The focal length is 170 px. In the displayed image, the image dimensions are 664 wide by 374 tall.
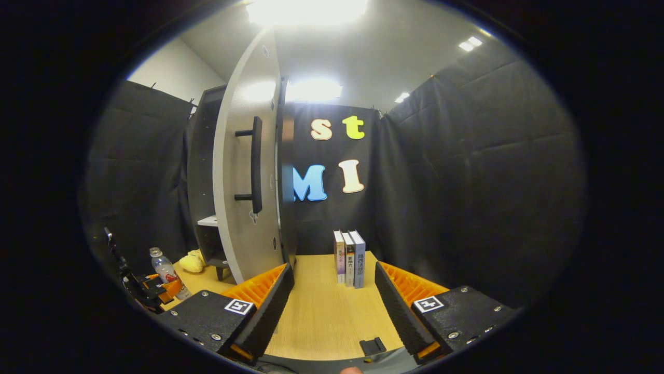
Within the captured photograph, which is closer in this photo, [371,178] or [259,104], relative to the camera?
[259,104]

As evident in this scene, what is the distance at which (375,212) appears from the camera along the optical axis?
1.241 m

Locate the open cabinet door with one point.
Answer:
(244, 182)

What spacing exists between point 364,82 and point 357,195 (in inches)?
94.79

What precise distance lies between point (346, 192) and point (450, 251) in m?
0.852

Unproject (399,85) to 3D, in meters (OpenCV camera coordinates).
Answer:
(1.157, -2.087, 2.167)

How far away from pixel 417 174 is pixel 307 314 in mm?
1006

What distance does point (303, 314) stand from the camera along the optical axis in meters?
0.421

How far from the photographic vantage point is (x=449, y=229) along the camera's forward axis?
638 millimetres

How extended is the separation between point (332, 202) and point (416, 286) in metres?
1.136

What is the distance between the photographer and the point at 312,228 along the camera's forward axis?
1175mm

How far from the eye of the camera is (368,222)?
4.022 ft

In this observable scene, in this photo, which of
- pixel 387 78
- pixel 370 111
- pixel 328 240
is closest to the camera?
pixel 328 240

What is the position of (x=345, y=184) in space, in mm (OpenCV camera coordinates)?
(93, -56, 1258)

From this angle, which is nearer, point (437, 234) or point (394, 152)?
point (437, 234)

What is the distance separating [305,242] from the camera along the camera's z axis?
115.2 centimetres

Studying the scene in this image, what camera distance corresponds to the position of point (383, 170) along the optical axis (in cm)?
123.4

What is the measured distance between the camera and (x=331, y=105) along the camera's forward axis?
53.28 inches
